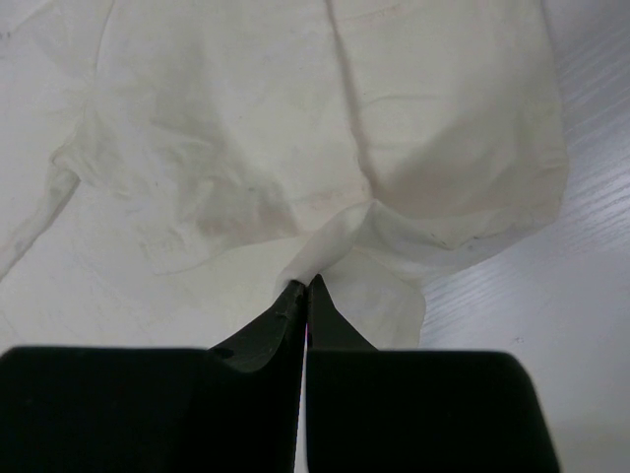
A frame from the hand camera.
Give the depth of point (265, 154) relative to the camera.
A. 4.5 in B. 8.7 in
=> B
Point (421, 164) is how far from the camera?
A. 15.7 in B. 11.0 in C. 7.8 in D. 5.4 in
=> C
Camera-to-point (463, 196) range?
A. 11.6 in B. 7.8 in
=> B
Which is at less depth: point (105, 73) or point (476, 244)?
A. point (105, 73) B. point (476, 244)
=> B
